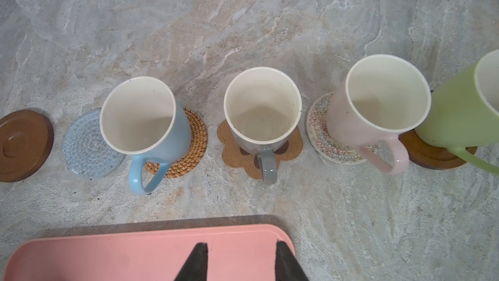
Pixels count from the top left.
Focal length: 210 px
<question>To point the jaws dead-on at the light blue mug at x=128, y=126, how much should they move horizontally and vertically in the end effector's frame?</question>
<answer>Move 0.136 metres left and 0.023 metres down.</answer>
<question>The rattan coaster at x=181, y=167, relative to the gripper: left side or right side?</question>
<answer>left</answer>
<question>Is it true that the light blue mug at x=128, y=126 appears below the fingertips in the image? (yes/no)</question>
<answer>No.</answer>
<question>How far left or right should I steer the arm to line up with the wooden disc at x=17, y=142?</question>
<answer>My estimate is 0.362 metres left.</answer>
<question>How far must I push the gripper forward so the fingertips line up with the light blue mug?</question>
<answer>0.171 metres.</answer>
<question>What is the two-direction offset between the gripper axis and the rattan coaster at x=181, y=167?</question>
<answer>You'd move 0.087 metres left and 0.099 metres down.</answer>
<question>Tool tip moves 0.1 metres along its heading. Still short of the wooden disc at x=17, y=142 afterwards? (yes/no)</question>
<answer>yes</answer>
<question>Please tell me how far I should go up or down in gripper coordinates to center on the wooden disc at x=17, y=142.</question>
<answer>It's 0.081 metres down in the gripper's frame.</answer>
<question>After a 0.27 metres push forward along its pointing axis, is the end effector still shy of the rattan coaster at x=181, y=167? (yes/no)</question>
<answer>no</answer>
